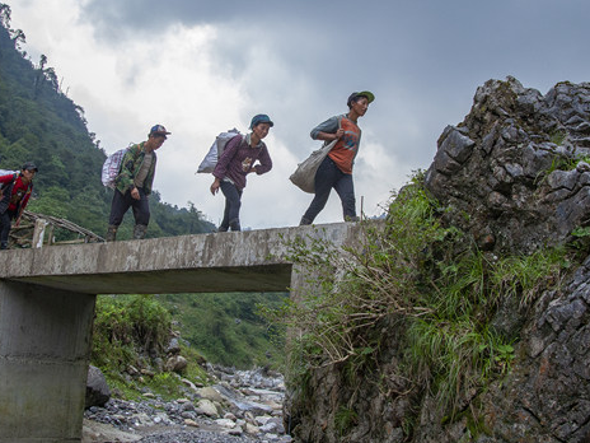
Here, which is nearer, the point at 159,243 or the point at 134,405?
the point at 159,243

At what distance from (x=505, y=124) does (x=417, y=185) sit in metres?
0.99

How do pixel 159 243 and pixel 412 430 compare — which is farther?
pixel 159 243

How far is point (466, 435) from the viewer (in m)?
4.48

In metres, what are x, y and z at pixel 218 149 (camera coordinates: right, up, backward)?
(-0.95, 0.89, -8.27)

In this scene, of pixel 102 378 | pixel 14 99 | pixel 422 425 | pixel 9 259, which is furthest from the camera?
pixel 14 99

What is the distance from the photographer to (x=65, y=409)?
426 inches

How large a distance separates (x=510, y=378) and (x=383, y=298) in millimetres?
1381

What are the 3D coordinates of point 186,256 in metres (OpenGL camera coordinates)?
(-1.25, -0.40, -7.75)

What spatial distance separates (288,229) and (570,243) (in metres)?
2.95

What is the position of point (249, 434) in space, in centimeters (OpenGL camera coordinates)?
(-112, -528, -1697)

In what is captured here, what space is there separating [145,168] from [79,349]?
3.78 meters

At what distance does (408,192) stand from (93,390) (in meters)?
11.2

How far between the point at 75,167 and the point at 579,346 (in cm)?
5173

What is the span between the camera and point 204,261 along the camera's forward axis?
7511mm

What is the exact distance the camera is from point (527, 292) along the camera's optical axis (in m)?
4.54

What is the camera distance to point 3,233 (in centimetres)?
1063

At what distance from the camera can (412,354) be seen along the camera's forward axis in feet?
16.9

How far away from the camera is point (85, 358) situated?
11384mm

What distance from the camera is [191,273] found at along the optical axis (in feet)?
26.0

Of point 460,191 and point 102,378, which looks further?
point 102,378

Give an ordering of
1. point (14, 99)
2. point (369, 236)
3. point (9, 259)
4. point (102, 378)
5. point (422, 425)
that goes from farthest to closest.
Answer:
point (14, 99) > point (102, 378) > point (9, 259) > point (369, 236) > point (422, 425)

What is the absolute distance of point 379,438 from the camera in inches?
208
